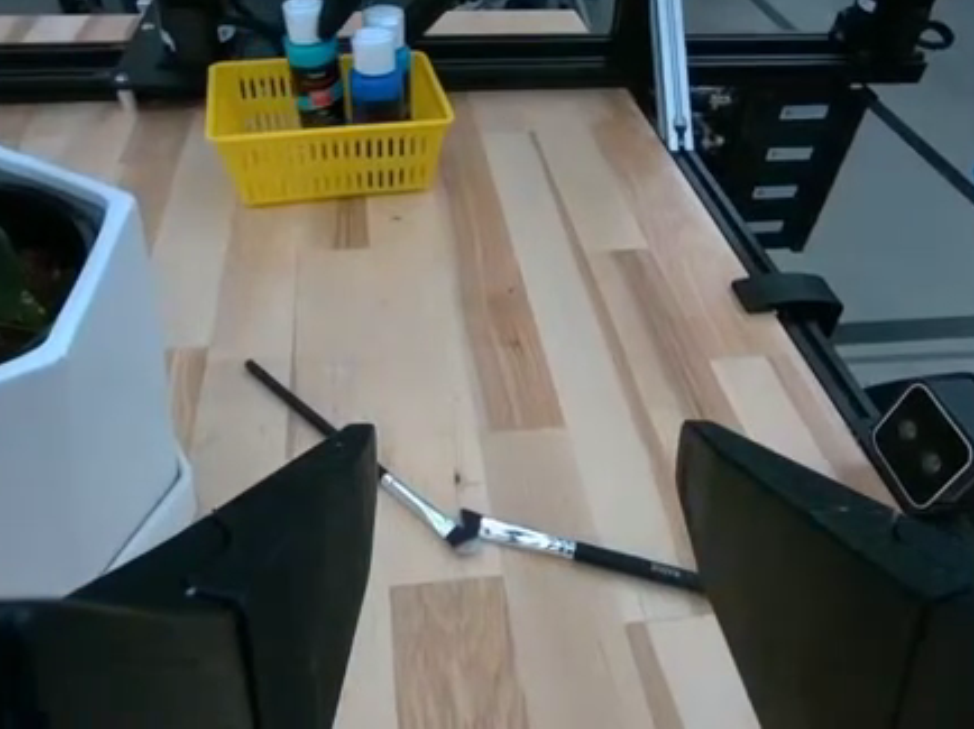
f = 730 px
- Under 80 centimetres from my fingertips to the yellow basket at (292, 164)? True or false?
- true
